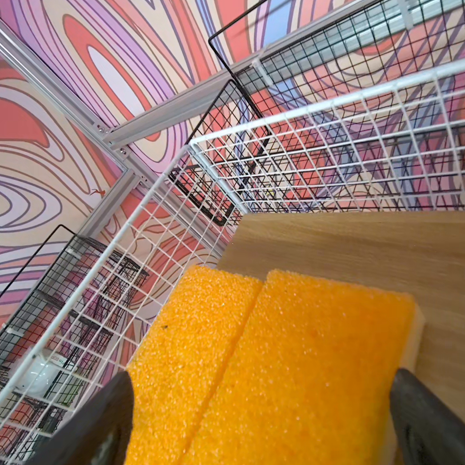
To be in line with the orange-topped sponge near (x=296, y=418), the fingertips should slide 1.2 cm to the right.
